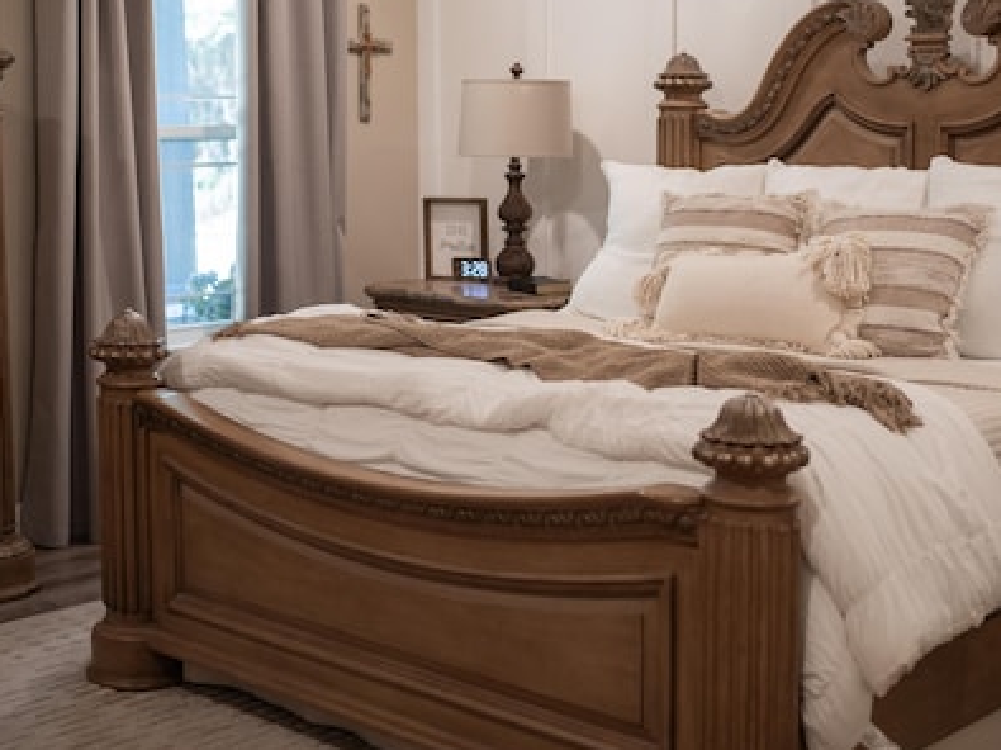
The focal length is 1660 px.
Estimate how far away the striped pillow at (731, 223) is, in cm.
411.7
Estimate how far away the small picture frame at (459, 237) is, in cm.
576.2
